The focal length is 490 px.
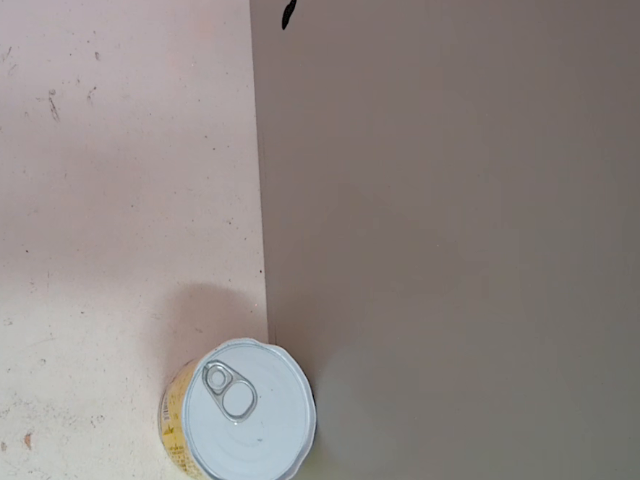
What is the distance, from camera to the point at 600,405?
0.144 meters

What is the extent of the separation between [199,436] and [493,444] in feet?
0.439

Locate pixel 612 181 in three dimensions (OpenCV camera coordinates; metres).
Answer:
(0.077, -0.014, 0.150)

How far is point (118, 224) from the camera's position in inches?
11.93

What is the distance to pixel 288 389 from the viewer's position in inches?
10.21

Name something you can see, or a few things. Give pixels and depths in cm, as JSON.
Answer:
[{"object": "yellow can", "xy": [246, 413], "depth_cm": 24.5}]

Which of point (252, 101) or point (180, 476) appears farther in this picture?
point (252, 101)

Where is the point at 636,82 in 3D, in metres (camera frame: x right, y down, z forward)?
(0.080, -0.037, 0.147)

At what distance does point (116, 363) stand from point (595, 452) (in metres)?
0.237

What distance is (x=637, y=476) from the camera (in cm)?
13.4

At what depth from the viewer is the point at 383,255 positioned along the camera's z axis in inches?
9.08

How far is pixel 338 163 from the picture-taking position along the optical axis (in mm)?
272

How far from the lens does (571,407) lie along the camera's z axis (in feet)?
0.493

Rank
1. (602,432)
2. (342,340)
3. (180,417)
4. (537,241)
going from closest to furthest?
(602,432) → (537,241) → (180,417) → (342,340)

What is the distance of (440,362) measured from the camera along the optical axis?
0.194 m

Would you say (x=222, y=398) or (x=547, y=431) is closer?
(x=547, y=431)

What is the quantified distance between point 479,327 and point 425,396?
0.122ft

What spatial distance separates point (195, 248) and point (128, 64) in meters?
0.137
